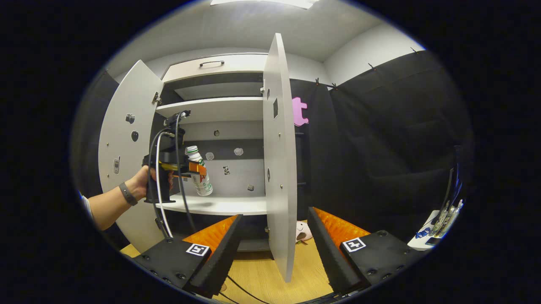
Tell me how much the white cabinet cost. I can't tell the cabinet's price from a photo.
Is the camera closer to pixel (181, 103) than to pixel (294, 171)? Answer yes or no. no
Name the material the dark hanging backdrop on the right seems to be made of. Black fabric, it seems.
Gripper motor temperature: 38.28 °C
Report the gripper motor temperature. The gripper motor temperature is 38.28 °C.
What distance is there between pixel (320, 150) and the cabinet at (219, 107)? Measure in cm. 78.1
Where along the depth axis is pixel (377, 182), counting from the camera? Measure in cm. 67.3
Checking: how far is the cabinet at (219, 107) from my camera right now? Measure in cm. 48.3
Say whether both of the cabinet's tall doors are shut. No, they're open.
